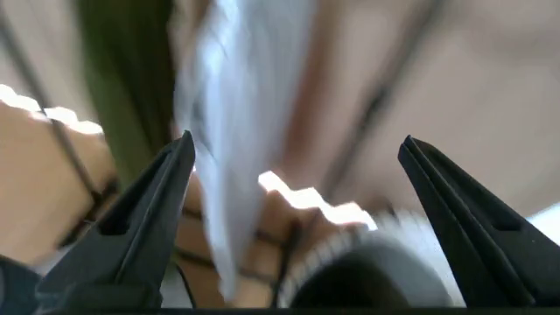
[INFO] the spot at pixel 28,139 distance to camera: 42.7 in
